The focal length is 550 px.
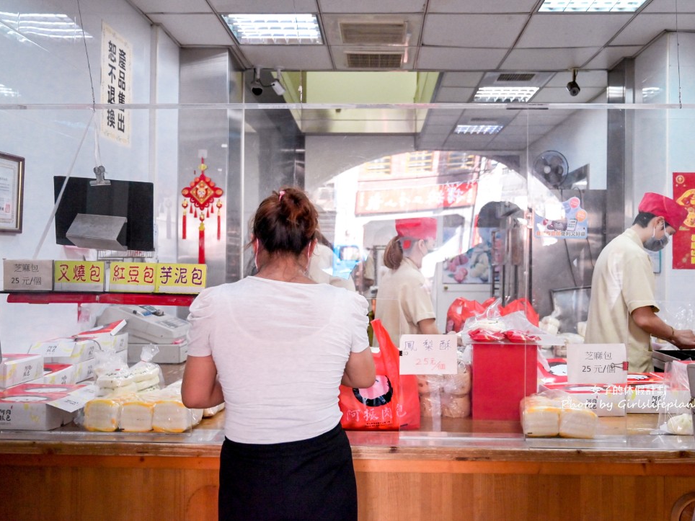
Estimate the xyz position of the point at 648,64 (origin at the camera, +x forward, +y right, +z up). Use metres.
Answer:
(4.19, 2.33, 1.52)

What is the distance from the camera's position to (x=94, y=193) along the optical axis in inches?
84.8

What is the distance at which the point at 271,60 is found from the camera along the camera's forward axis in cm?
461

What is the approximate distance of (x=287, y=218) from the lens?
1326mm

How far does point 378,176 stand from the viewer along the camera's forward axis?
223 cm

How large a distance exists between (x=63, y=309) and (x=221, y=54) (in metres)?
2.53

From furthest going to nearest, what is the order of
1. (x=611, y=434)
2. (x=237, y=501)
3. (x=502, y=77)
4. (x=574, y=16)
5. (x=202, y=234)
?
(x=502, y=77), (x=574, y=16), (x=202, y=234), (x=611, y=434), (x=237, y=501)

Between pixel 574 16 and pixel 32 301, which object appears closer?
pixel 32 301

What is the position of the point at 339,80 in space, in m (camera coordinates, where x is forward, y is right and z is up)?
(4.97, -0.07, 1.62)

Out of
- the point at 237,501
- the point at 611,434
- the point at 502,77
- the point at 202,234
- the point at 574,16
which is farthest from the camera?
the point at 502,77

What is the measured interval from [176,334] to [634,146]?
2089 millimetres

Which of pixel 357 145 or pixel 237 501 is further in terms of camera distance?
pixel 357 145

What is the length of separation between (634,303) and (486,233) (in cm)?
61

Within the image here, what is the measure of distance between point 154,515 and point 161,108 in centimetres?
145

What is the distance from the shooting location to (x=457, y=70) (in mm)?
4692

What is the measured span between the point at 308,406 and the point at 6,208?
68.2 inches

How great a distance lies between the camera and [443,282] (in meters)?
2.19

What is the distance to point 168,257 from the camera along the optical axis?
6.97ft

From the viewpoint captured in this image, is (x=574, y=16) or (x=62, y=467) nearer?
(x=62, y=467)

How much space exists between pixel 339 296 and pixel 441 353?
66 cm

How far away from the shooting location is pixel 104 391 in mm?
1924

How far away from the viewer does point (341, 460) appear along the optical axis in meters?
1.37

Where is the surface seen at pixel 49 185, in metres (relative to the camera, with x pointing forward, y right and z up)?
(2.50, -1.33, 0.33)
